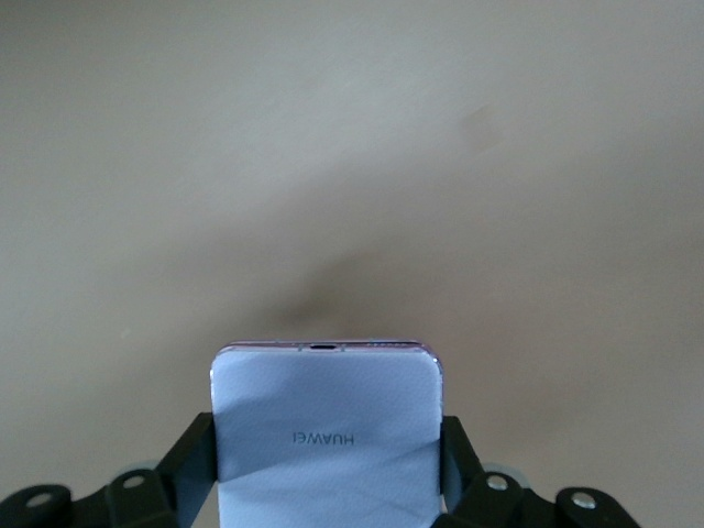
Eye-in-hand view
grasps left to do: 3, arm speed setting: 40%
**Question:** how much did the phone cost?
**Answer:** can't tell from the photo

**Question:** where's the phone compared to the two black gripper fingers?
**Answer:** between them

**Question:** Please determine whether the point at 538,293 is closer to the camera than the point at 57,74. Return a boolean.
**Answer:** False

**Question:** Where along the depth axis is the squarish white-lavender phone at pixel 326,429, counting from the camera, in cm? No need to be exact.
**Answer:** 14

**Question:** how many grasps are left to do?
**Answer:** 3 grasps

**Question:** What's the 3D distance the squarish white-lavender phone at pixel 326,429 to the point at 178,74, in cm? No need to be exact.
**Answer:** 27

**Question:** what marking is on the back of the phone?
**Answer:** it has the word huawei printed on it, upside down in this view.

